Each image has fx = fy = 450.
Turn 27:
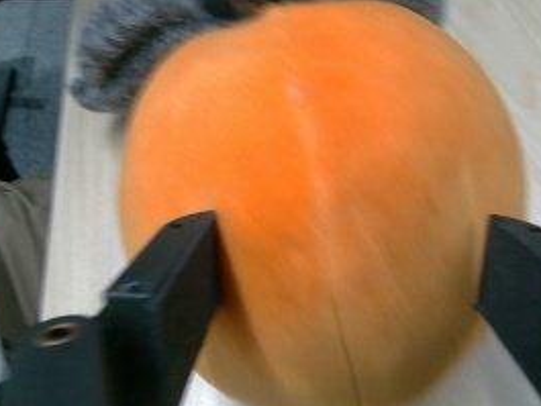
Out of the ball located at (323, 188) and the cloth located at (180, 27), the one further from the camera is the cloth.
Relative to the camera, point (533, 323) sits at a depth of 2.9 in.
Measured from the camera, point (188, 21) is 6.5 in away.
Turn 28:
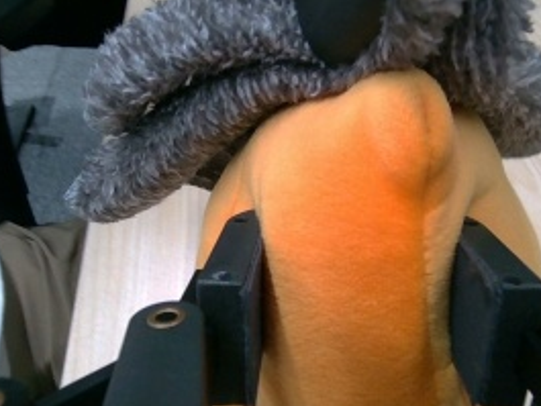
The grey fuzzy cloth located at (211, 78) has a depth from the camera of 4.1 in.
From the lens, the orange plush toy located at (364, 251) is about 2.9 in away.
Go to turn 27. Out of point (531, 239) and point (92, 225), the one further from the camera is point (92, 225).
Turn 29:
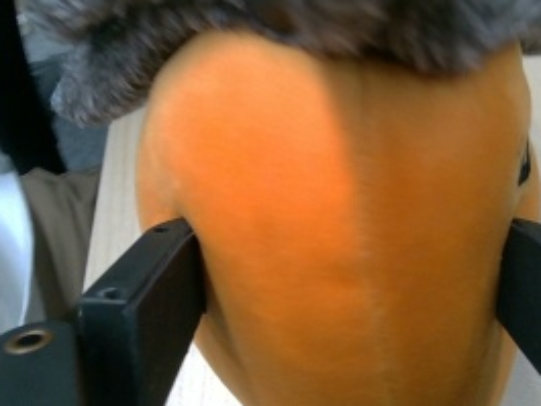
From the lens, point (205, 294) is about 3.7 in away.
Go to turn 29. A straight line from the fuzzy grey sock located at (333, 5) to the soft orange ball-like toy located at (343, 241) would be 1.4 in long.
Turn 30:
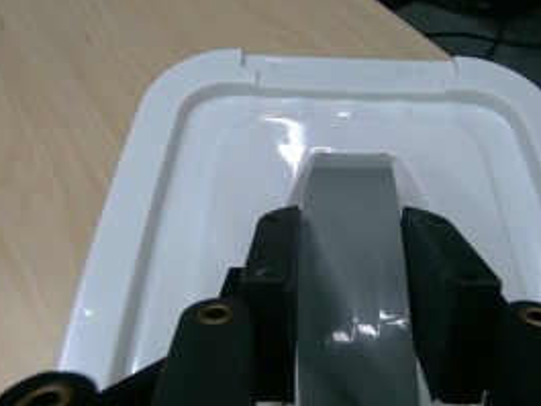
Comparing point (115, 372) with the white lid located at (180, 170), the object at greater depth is the white lid located at (180, 170).
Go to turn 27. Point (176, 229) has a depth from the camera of 3.4 in.
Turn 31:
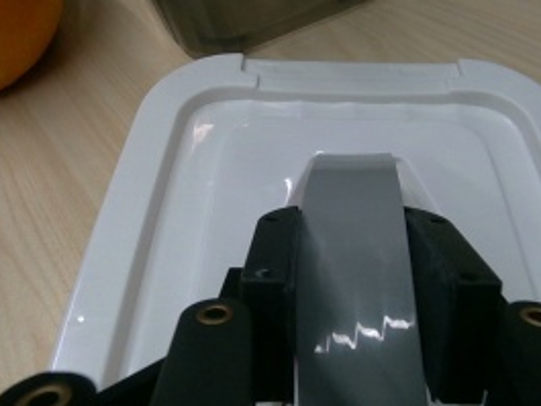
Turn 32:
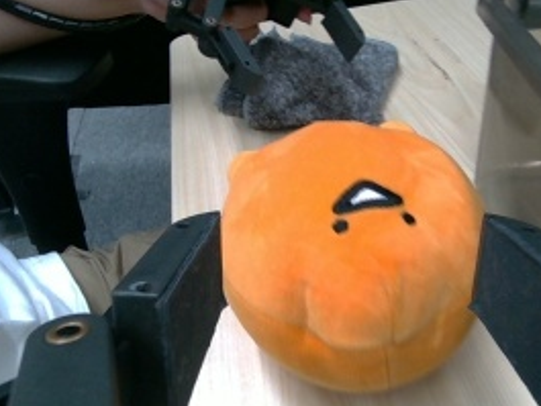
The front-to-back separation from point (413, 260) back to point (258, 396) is 2.6 in.
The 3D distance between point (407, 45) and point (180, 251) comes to 17.9 in.
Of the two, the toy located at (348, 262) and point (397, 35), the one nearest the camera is the toy located at (348, 262).
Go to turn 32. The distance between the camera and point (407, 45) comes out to 18.4 in.
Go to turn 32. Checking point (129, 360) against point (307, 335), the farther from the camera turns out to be point (307, 335).
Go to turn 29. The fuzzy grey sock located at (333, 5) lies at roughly 2.7 in from the camera.
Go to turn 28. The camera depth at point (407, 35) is 3.0 in.
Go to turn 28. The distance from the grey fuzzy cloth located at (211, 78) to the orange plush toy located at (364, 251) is 2.2 in.
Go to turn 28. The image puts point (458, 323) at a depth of 3.0 in.
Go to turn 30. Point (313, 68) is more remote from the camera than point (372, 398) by 4.5 in.
